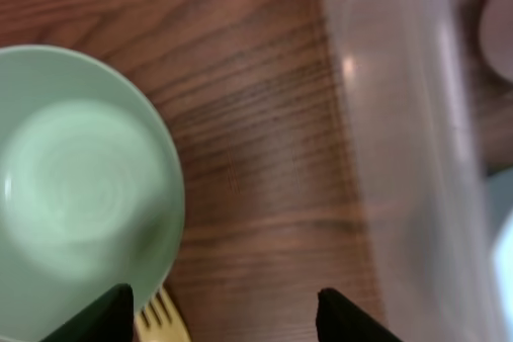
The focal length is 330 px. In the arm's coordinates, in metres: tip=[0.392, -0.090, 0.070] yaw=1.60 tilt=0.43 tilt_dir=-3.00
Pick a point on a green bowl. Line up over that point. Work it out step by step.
Green bowl: at (43, 182)
Where the gripper would land: (233, 243)
Offset right in the picture ≈ -0.102 m
Offset up in the picture ≈ 0.031 m
Picture right, in the arm's axes = (cos(yaw), sin(yaw)) = (cos(1.60), sin(1.60)) = (-0.029, 1.000)
Picture up, in the arm's axes = (-sin(yaw), cos(yaw)) = (-1.000, -0.029)
Move = offset right × picture right + offset up × picture up = -0.102 × (-0.029, 1.000) + 0.031 × (-1.000, -0.029) = (-0.028, -0.103) m
Target = tip + move = (0.392, -0.090) + (-0.028, -0.103) = (0.364, -0.193) m
Length of the move = √((-0.028)² + (-0.103)²) = 0.107 m
Lined up to begin with (within 0.02 m)? 0.107 ≥ 0.02, so no
